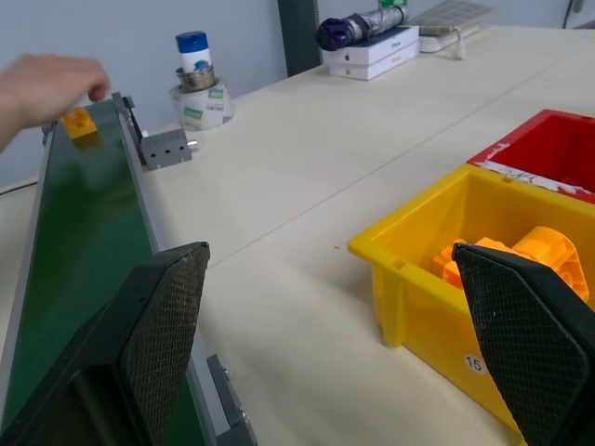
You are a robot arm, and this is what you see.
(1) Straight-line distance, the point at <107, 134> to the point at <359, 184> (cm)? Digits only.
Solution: 30.9
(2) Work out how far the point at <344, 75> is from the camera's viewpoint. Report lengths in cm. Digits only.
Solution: 68.6
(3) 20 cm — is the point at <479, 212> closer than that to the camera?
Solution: no
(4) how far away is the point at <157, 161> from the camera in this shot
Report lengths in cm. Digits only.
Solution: 49.9
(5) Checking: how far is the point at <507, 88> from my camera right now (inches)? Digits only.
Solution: 21.6
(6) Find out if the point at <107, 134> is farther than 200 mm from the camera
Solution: yes
